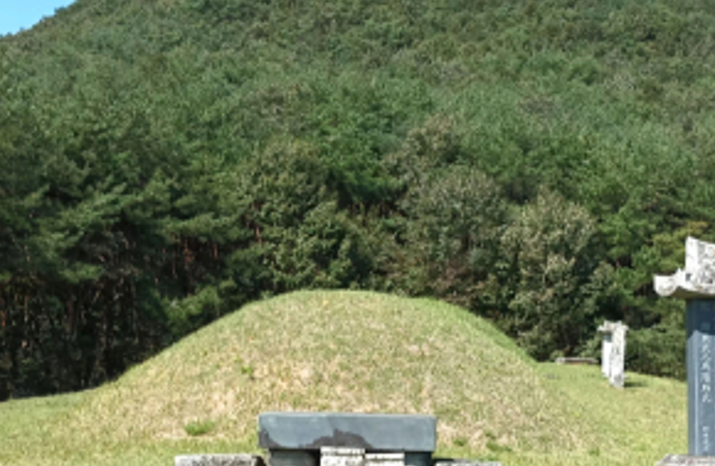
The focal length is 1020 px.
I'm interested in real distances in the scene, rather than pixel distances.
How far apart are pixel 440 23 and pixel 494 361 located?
57403 millimetres

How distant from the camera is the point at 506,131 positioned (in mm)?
40958

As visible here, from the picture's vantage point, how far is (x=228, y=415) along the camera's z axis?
16094mm

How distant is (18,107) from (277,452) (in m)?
20.9

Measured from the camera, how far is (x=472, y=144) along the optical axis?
40.4 meters

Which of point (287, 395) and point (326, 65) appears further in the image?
point (326, 65)

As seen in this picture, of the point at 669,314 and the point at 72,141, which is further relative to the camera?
the point at 669,314

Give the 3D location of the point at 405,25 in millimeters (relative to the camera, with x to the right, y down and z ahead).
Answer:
(3358, -14343, 71057)

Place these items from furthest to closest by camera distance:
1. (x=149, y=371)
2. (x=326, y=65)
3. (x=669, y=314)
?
(x=326, y=65) > (x=669, y=314) > (x=149, y=371)

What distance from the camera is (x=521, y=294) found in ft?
110

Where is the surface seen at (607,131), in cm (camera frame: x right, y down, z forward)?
(1099, -443, 4472)

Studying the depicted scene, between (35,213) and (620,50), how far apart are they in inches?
1928

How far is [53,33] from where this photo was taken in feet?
226

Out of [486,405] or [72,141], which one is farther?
[72,141]

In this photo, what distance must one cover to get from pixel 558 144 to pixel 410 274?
32.7 feet

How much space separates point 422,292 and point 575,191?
27.2 feet

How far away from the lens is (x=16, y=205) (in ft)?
81.0

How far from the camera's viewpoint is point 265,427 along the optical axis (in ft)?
32.5

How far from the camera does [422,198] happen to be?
36465mm

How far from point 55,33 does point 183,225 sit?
43127 mm

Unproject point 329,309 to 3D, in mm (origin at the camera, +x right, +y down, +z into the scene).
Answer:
(-521, 1424, 18988)

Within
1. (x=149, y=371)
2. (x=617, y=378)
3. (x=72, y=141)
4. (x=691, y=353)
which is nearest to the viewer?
(x=691, y=353)

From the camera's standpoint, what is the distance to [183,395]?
16.7 m
